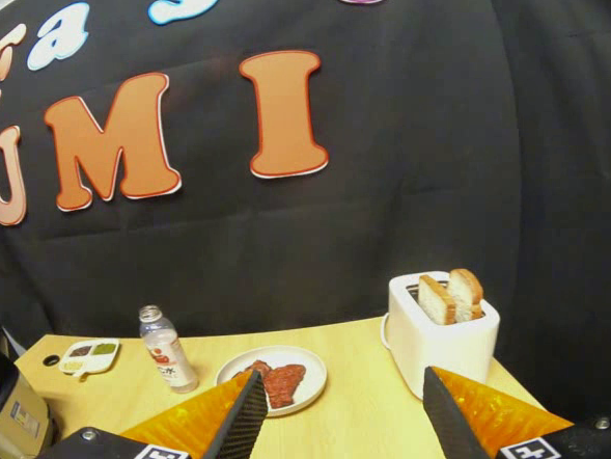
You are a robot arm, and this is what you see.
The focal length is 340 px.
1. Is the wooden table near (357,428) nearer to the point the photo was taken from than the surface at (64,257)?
yes
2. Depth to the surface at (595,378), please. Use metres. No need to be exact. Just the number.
0.48
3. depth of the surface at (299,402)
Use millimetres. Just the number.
446
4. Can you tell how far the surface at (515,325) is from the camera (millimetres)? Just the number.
746
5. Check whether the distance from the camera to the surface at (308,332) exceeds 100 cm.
no
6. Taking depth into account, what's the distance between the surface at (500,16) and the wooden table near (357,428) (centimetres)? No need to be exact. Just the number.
108
